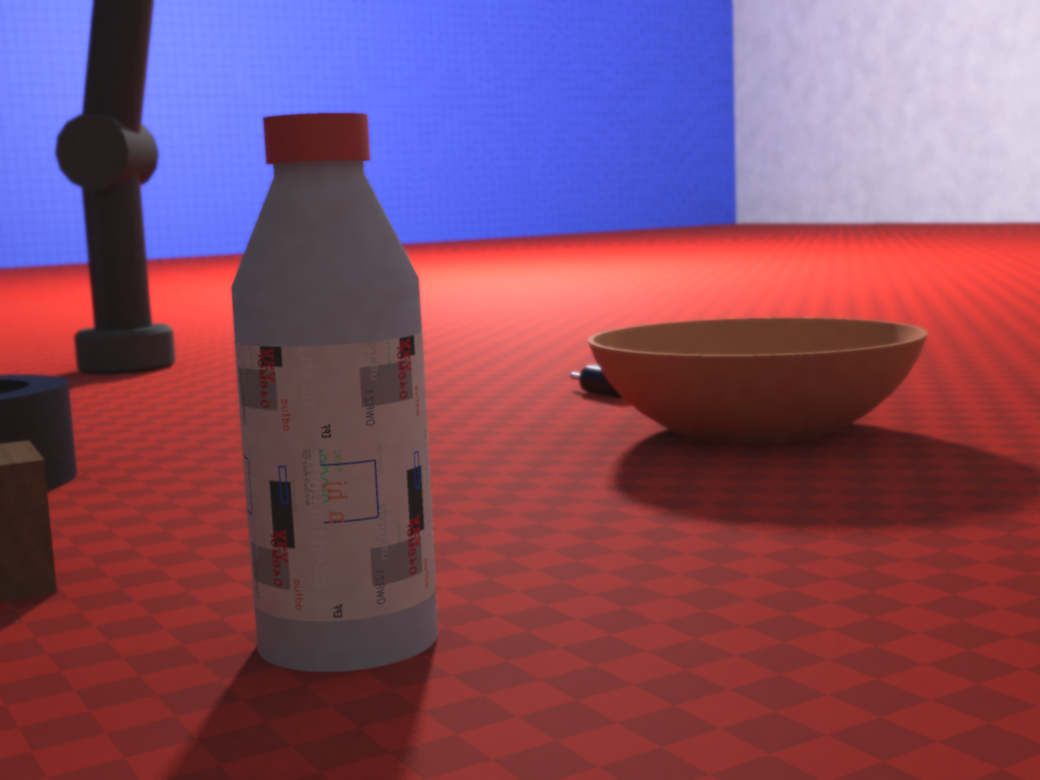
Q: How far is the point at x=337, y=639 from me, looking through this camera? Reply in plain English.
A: About 14.5 inches.
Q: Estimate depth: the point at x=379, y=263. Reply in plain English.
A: Close to 14.3 inches.
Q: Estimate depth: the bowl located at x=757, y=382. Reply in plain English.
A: 24.4 inches from the camera.
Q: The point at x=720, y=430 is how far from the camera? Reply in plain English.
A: About 25.7 inches from the camera.
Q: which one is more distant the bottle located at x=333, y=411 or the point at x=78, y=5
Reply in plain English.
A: It would be the point at x=78, y=5.
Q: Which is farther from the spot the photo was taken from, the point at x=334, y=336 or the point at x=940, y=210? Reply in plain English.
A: That would be the point at x=940, y=210.
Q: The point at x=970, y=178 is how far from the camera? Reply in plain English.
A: That's 144.5 inches.
